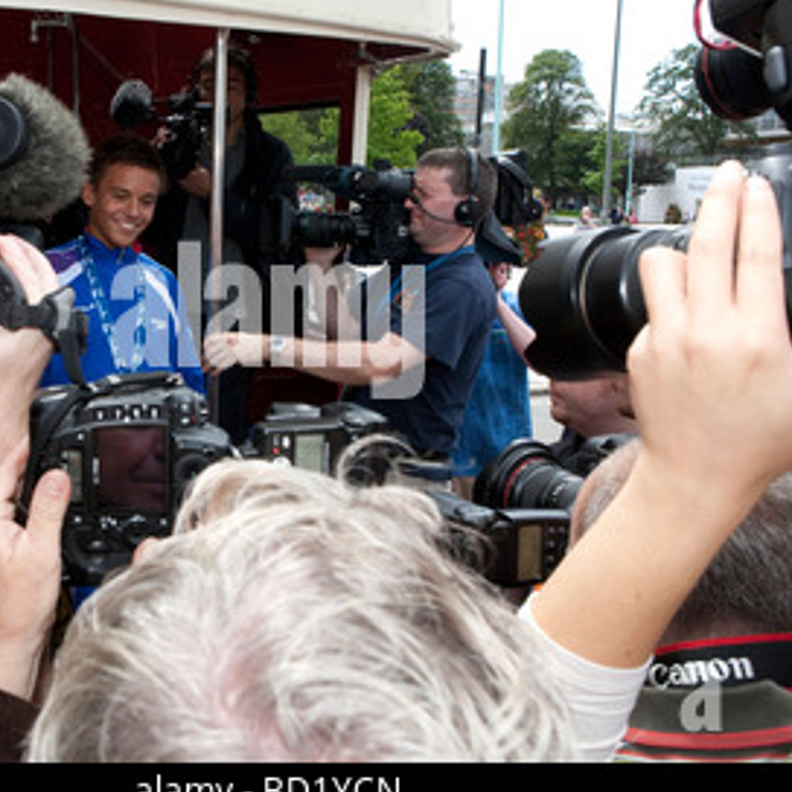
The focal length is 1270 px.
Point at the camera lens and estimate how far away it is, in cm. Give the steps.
Pixel: (589, 301)
Opposite edges: (543, 374), (630, 228)
Size in pixels = sqrt((630 - 543)**2 + (374 - 228)**2) = 170 px
Actual size ~ 8.6 cm
Distance from the camera = focal length * actual size / size in pixels = 1270 * 8.6 / 170 = 64.2 cm
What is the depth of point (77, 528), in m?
0.761
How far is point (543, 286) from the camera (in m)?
0.658
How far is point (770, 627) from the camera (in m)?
0.674
